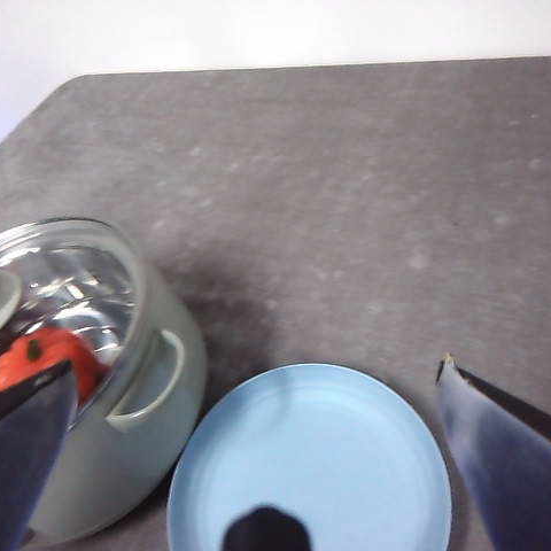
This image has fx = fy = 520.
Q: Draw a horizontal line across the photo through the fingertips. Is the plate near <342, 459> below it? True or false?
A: True
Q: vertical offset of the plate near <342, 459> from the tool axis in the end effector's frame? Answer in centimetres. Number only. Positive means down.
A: 20.0
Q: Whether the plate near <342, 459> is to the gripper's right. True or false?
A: True
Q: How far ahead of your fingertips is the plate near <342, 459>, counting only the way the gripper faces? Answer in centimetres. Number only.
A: 19.9
